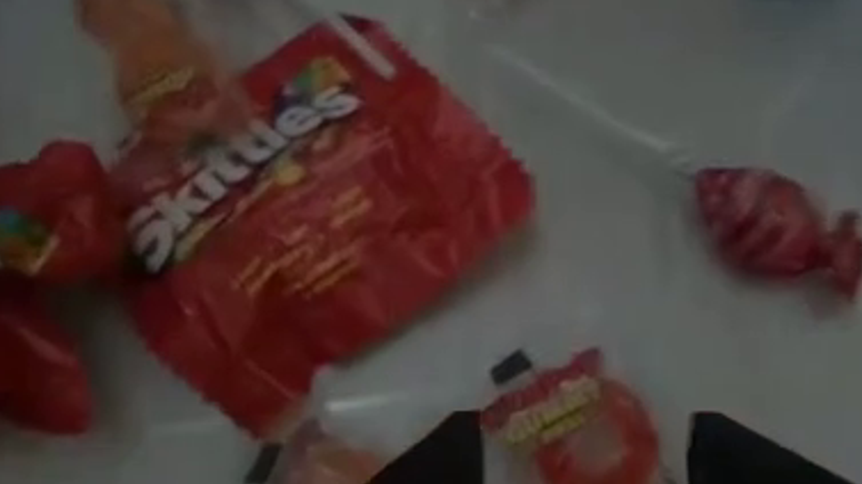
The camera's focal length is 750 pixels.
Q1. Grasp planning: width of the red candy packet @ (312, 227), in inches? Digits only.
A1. 2.1

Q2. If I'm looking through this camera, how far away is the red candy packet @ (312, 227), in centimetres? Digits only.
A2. 14.9

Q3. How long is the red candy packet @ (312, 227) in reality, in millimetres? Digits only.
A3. 82

